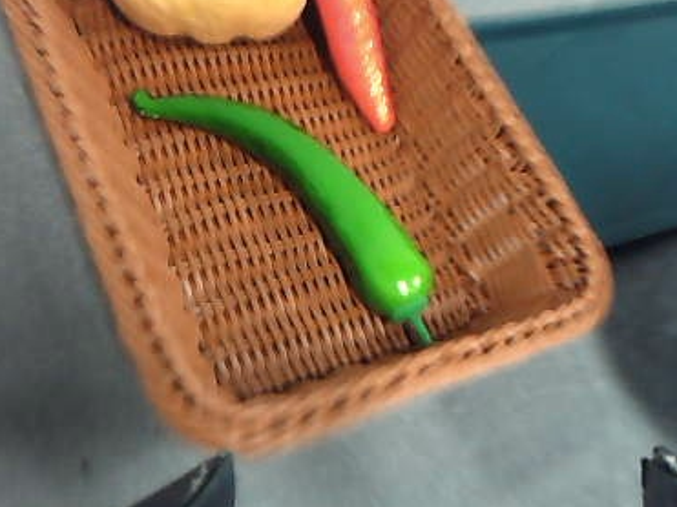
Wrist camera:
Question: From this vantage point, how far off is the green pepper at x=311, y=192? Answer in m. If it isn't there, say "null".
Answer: roughly 0.364m

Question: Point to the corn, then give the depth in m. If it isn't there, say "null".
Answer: null

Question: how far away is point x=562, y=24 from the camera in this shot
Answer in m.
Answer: roughly 0.499m

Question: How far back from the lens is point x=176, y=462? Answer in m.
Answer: roughly 0.327m

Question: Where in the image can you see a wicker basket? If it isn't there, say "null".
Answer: x=376, y=393

